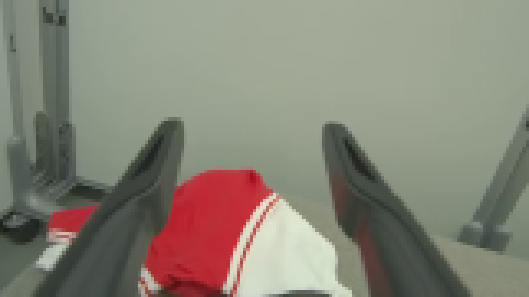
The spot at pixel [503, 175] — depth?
It's 0.701 m away.
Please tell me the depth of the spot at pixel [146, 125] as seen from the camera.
It's about 0.683 m away.
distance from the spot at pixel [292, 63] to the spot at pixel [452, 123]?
Looks like 0.314 m.
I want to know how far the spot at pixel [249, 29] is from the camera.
Estimated at 0.586 m.
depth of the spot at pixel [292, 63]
That's 0.612 m.
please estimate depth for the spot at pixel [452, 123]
About 0.662 m from the camera.
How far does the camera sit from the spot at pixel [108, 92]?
Maybe 0.650 m.
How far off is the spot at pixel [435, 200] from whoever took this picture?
About 0.742 m from the camera.
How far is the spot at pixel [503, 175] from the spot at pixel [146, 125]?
About 0.693 m apart.
